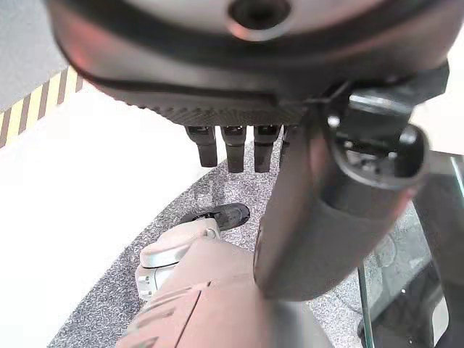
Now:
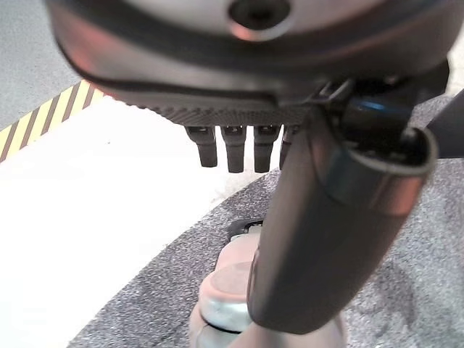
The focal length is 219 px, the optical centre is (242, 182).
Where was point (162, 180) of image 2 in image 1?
[112, 192]
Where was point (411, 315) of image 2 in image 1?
hidden
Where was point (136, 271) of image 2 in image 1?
[100, 275]
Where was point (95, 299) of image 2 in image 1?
[64, 305]
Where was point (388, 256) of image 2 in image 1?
hidden
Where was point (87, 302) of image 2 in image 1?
[57, 309]
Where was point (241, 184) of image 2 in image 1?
[185, 187]
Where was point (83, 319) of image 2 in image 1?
[56, 324]
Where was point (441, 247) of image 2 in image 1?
hidden
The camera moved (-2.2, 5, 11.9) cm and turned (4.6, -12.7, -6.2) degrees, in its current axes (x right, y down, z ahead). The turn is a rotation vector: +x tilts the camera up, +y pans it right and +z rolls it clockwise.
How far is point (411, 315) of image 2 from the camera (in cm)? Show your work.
Match in image 1: hidden, so can't triangulate
Depth: about 45.0 cm
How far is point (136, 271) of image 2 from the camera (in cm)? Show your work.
Match in image 1: (100, 275)
Lens distortion: small
Without the rotation = (100, 275) rotated by (-4.6, 12.7, 6.2) degrees = (149, 272)
Disparity in x = 149 - 136 = 13 px
Pixels from centre = 149 - 242 = -93 px
Depth = (focal length * move right - pixels from centre * move ahead) / disparity = (219 * (-2.2) - (-93) * 11.9) / 13 = (-481.8 - (-1106.7)) / 13 = 624.9 / 13 = 48.1 cm
